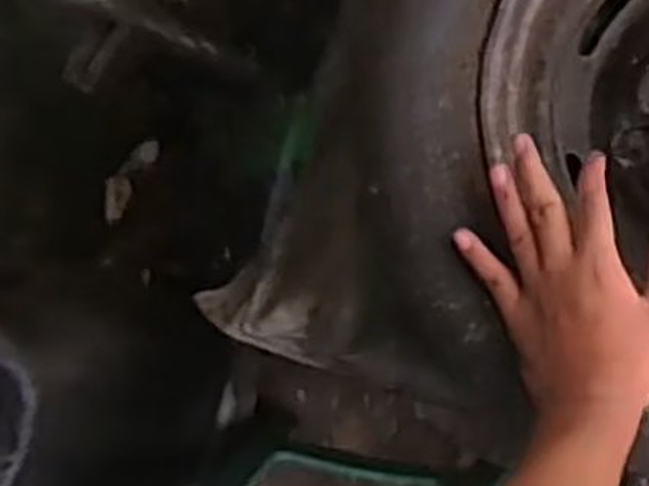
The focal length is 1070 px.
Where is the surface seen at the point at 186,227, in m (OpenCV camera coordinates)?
(-0.157, -0.021, 1.367)

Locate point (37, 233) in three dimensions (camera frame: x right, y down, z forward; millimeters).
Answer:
(-303, -13, 1295)

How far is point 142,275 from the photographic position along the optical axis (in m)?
1.379

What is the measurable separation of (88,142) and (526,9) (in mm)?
793

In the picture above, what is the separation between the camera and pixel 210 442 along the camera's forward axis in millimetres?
1261

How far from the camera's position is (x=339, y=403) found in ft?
4.388

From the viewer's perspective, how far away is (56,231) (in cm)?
131.5

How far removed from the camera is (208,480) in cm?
127.4

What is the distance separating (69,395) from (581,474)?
0.694 m

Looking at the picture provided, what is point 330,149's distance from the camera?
0.798m

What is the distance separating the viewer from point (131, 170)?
140.0cm

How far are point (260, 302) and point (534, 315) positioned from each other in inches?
10.08

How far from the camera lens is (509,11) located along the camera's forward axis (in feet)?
2.106

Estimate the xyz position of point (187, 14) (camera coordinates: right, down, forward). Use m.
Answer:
(-0.162, -0.286, 1.405)

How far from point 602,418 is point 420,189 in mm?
177

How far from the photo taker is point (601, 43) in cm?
74.5
